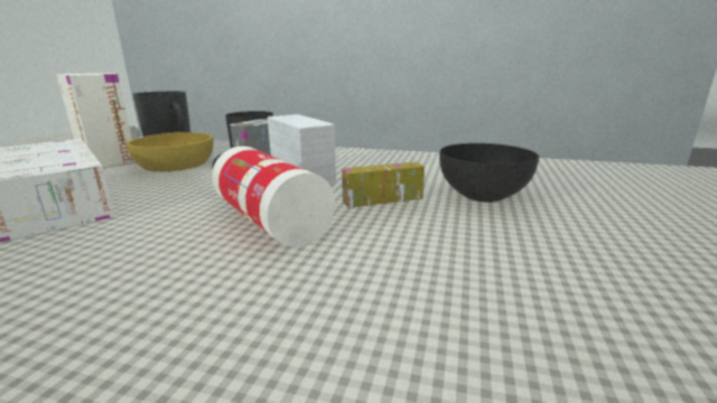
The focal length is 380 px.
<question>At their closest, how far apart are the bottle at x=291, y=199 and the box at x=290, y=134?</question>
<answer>43mm</answer>
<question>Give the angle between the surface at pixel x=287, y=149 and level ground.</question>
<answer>90°</answer>
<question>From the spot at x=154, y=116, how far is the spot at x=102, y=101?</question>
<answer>106mm</answer>
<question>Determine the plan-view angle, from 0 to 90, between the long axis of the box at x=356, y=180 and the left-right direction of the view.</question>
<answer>18°</answer>
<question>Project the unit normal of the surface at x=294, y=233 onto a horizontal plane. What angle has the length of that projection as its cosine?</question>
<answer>0°</answer>
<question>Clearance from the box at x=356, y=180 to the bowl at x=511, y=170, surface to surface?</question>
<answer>21mm</answer>
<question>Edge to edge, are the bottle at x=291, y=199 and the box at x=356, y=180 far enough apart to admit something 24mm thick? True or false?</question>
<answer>true</answer>
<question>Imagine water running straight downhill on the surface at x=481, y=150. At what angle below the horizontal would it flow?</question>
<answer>85°</answer>
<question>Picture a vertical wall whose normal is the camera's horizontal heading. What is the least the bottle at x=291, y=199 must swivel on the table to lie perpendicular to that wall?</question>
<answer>38°</answer>
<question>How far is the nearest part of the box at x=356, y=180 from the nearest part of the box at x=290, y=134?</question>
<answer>63mm</answer>
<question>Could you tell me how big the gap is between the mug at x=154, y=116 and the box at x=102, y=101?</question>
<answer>46mm</answer>
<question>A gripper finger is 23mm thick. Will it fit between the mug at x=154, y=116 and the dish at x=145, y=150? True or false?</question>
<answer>false</answer>
